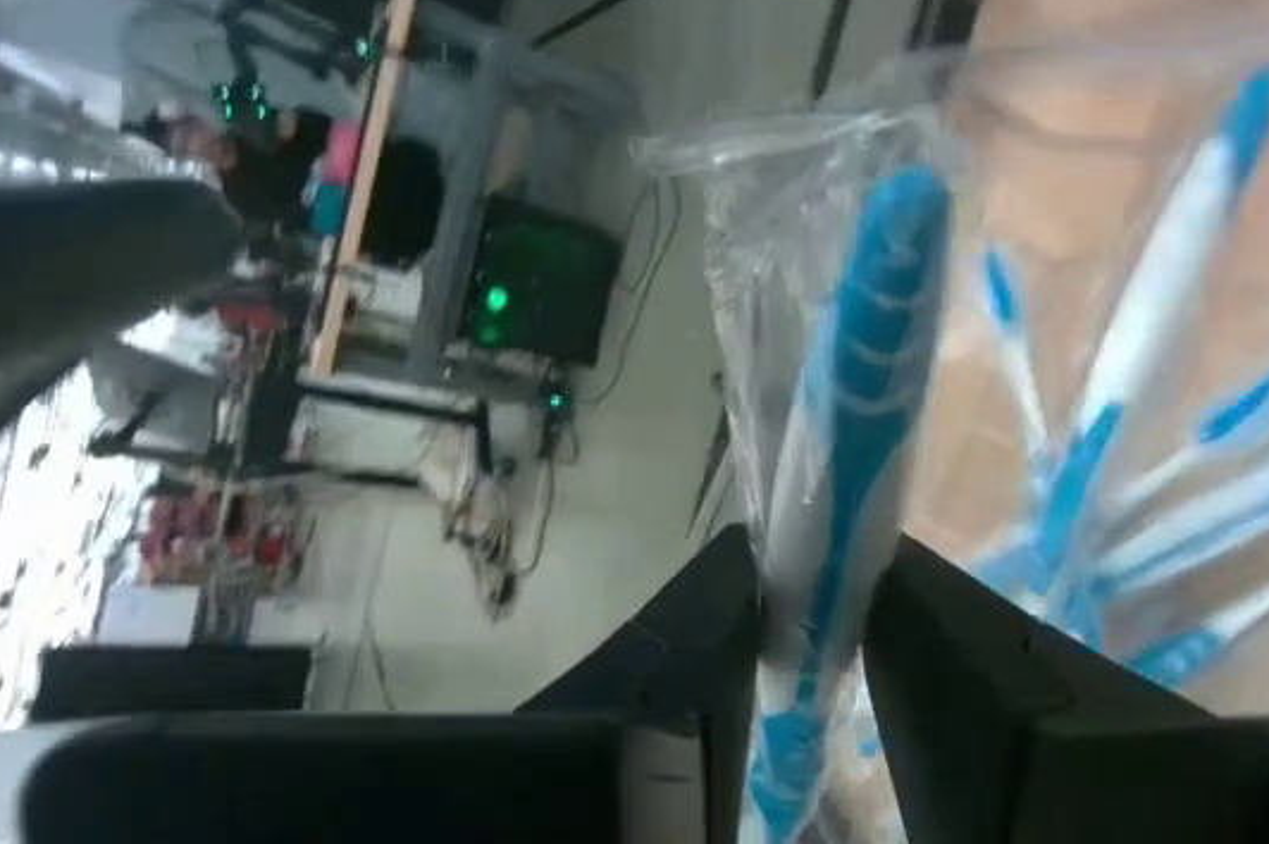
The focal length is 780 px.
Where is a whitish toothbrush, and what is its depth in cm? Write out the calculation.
Pixel: (1210, 187)
Edge pixels: (1113, 318), (1174, 345)
Span in the image = √((1174 - 1113)² + (345 - 318)²) = 67 px
True span ≈ 2.0 cm
Depth = focal length × true span / span in the image = 780 × 2.0 / 67 = 23.3 cm
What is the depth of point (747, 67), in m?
2.308
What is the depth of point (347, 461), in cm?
340.4
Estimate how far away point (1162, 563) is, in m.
0.180
